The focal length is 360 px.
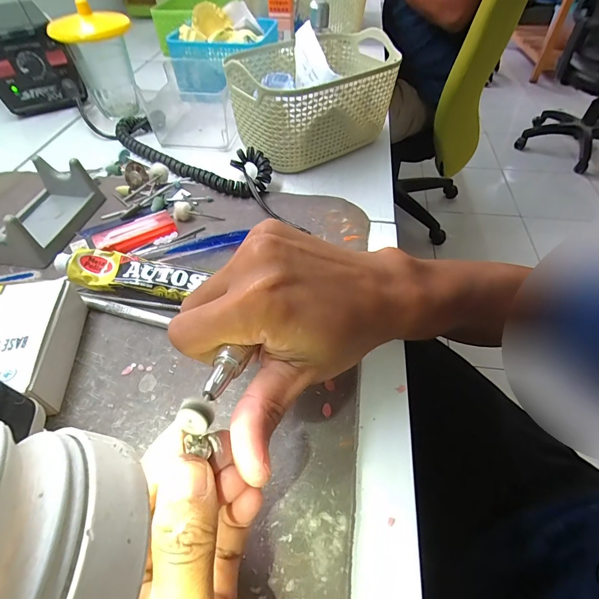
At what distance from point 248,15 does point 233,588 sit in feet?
2.047

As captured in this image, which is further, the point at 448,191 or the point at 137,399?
the point at 448,191

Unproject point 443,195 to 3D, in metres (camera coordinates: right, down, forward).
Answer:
(0.646, -0.466, 1.611)

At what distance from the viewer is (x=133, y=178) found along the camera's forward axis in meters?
0.342

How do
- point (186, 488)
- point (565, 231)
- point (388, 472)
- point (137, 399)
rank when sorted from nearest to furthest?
point (186, 488) < point (388, 472) < point (137, 399) < point (565, 231)

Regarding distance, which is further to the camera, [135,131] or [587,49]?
[587,49]

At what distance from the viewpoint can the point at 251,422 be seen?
5.19 inches

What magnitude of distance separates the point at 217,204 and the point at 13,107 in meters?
0.349

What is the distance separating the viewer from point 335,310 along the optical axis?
0.541ft

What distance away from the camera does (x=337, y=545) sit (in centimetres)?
16.2

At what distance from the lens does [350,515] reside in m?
0.170

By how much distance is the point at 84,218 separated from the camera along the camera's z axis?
31.7 cm

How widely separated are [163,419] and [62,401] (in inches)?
2.47

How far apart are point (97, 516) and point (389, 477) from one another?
5.84 inches

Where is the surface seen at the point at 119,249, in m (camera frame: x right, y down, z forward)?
(-0.142, -0.040, 0.284)

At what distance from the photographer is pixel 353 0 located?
2.001 ft

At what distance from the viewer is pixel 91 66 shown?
422 millimetres

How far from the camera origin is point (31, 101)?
45.8cm

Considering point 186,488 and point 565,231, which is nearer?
point 186,488

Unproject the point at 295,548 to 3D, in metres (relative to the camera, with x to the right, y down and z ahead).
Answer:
(-0.002, 0.112, 0.162)

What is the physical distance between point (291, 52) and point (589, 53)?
1.710m

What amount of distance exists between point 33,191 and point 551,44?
9.009ft

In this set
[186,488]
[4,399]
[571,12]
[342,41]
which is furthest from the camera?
[571,12]
